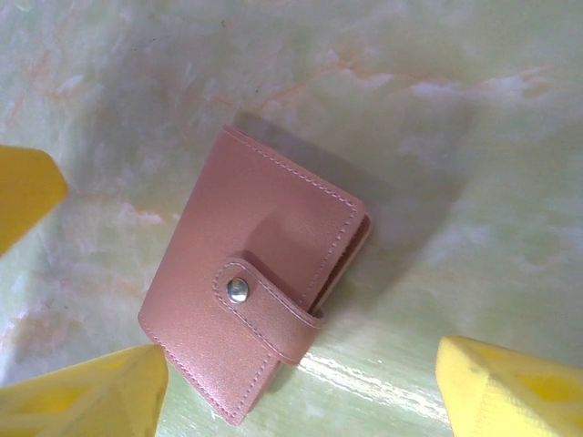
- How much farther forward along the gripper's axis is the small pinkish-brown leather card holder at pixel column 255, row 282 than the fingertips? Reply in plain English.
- That'd be 0.043 metres.
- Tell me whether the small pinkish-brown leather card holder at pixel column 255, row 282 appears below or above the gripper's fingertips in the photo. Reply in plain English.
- In the photo, the small pinkish-brown leather card holder at pixel column 255, row 282 is above the gripper's fingertips.
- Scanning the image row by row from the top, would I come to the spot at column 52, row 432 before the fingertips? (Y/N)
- N.
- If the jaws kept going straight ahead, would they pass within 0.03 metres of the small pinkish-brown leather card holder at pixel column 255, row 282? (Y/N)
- Y
